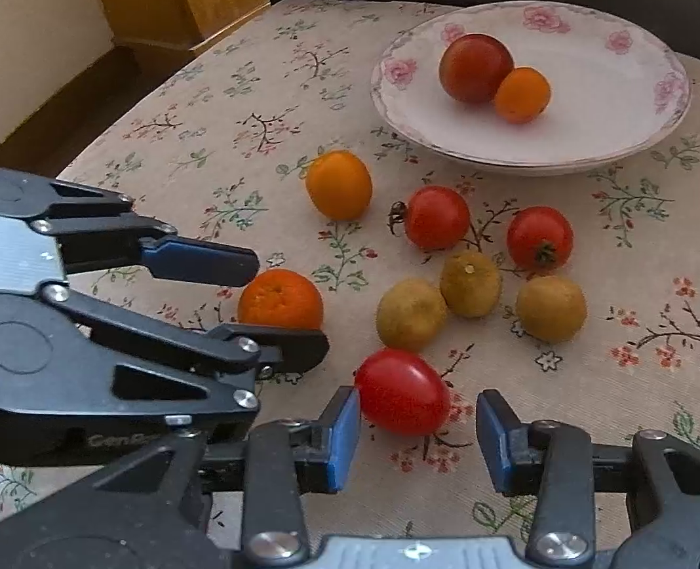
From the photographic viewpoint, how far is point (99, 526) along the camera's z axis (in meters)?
0.057

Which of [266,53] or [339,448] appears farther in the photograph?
[266,53]

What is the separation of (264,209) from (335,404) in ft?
0.555

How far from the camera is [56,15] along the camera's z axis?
2.887 ft

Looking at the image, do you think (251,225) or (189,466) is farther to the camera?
(251,225)

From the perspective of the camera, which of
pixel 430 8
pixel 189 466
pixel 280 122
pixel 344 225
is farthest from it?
pixel 430 8

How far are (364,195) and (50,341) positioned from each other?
6.33 inches

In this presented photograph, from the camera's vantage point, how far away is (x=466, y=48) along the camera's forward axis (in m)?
0.243

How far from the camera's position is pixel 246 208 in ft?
0.894

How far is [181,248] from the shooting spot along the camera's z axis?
0.188 m

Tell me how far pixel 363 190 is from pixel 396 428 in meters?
0.121

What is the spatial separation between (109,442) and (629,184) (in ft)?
0.796

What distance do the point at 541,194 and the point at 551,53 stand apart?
0.128 metres

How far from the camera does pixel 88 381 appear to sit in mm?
103

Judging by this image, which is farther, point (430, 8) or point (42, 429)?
point (430, 8)

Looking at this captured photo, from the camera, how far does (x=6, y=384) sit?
3.43 inches

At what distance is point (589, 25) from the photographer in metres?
0.263

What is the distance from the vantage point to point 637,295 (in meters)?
0.178

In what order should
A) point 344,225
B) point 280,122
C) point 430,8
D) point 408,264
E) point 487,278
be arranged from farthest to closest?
point 430,8
point 280,122
point 344,225
point 408,264
point 487,278

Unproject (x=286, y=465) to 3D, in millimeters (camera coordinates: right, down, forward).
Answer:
(-12, 31, 81)

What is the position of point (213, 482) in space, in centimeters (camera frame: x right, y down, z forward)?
(-2.8, 3.8, 8.8)

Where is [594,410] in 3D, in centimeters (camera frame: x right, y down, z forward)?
(8.8, 4.6, 15.8)

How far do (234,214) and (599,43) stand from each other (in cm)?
25.4
